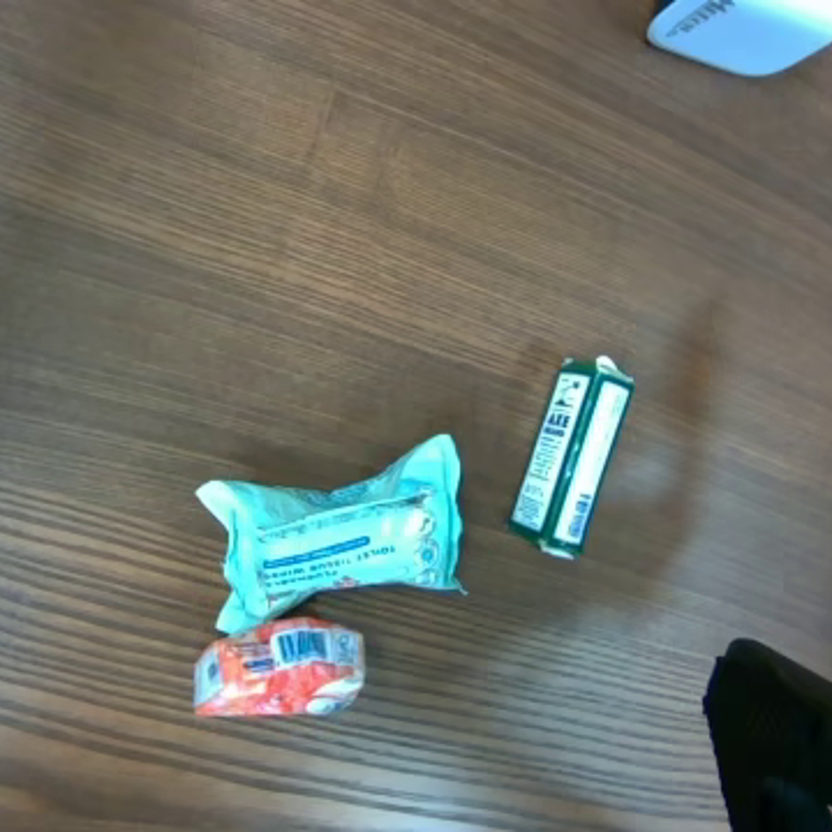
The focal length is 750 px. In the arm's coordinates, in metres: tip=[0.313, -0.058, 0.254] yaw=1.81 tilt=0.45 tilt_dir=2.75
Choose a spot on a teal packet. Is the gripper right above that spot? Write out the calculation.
Teal packet: pixel (364, 535)
Spot straight below the gripper: (184, 435)
Error right in the picture ≈ 0.075 m
Error up in the picture ≈ -0.041 m
Picture right, in the arm's axes = (cos(yaw), sin(yaw)) = (cos(1.81), sin(1.81)) = (-0.237, 0.972)
Picture up, in the arm's axes = (-sin(yaw), cos(yaw)) = (-0.972, -0.237)
Move = error right · picture right + error up · picture up = 0.075 · (-0.237, 0.972) + (-0.041) · (-0.972, -0.237) = (0.022, 0.083) m
Target = tip + move = (0.313, -0.058) + (0.022, 0.083) = (0.335, 0.025) m
Length of the move = √(0.022² + 0.083²) = 0.086 m
Lined up (within 0.02 m)? 0.086 ≥ 0.02, so no
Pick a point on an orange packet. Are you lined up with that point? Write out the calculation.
Orange packet: pixel (276, 671)
Spot straight below the gripper: (184, 435)
Error right in the picture ≈ 0.035 m
Error up in the picture ≈ -0.099 m
Picture right, in the arm's axes = (cos(yaw), sin(yaw)) = (cos(1.81), sin(1.81)) = (-0.237, 0.972)
Picture up, in the arm's axes = (-sin(yaw), cos(yaw)) = (-0.972, -0.237)
Move = error right · picture right + error up · picture up = 0.035 · (-0.237, 0.972) + (-0.099) · (-0.972, -0.237) = (0.088, 0.057) m
Target = tip + move = (0.313, -0.058) + (0.088, 0.057) = (0.401, -0.001) m
Length of the move = √(0.088² + 0.057²) = 0.105 m
Lined up (within 0.02 m)? 0.105 ≥ 0.02, so no
